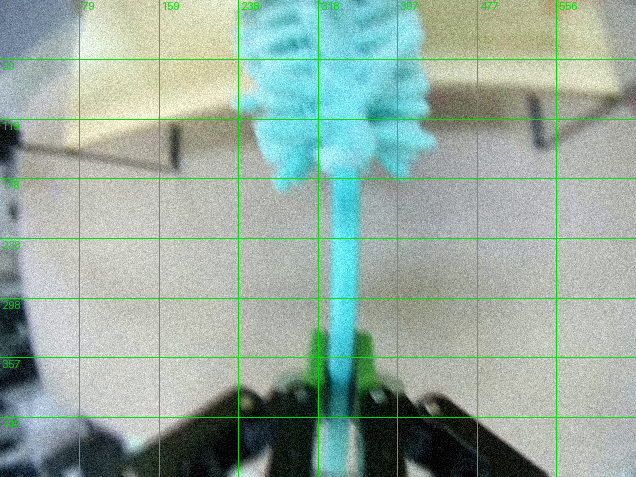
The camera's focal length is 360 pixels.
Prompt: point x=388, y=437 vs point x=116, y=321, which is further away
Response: Point x=116, y=321

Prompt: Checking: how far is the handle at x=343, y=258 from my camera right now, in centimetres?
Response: 12.8 cm

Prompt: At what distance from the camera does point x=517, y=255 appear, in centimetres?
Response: 29.1 cm

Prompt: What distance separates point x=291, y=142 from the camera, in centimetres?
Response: 13.0 cm

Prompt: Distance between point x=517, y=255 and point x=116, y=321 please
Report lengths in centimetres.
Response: 53.6 cm

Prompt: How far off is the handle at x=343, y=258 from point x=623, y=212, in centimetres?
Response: 30.4 cm

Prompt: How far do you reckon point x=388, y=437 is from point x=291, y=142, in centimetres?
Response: 10.3 cm

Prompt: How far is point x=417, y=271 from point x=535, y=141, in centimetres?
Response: 16.5 cm

